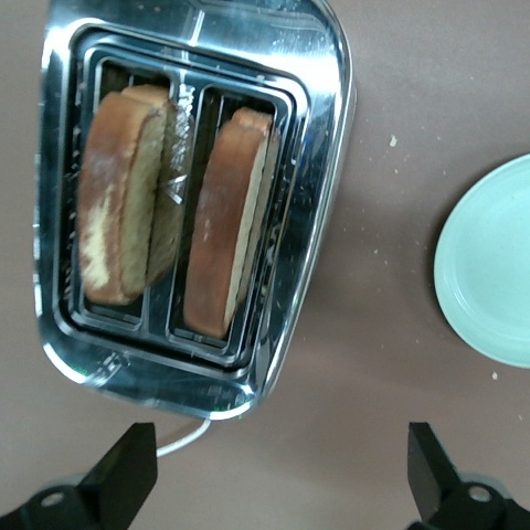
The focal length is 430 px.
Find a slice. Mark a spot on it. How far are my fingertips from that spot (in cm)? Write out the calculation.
Where the fingertips would meet: at (283, 431), depth: about 16.4 cm
Slice: at (126, 133), depth: about 17.3 cm
Forward = object depth - fingertip depth = 17.3 - 16.4 = 0.9 cm
Right of the fingertips: about -6.5 cm
Down from the fingertips: about -11.8 cm
Distance = sqrt(forward^2 + right^2 + down^2) = sqrt(0.9^2 + (-6.5)^2 + (-11.8)^2) = 13.5 cm
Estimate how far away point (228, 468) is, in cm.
50.6
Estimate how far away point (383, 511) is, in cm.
50.1
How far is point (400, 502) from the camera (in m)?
0.495
